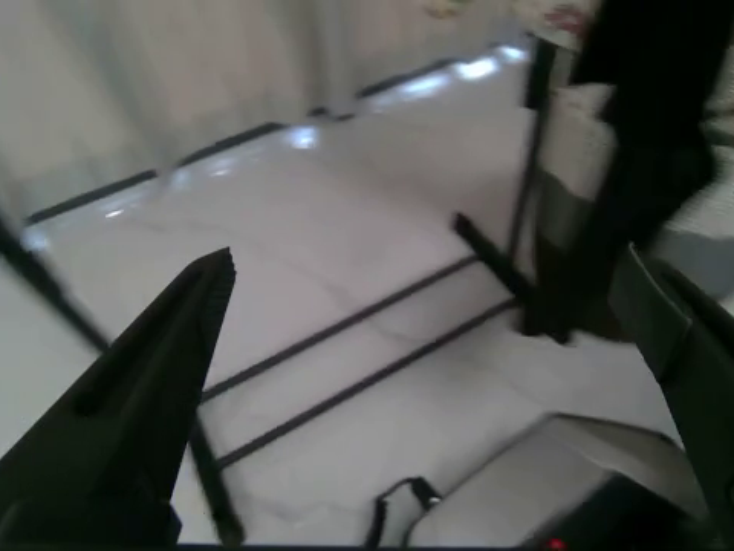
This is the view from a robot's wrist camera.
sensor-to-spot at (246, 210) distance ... 1.28 metres.
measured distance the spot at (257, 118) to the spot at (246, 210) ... 0.33 metres.
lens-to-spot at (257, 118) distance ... 1.44 metres.
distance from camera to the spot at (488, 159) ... 1.35 metres.
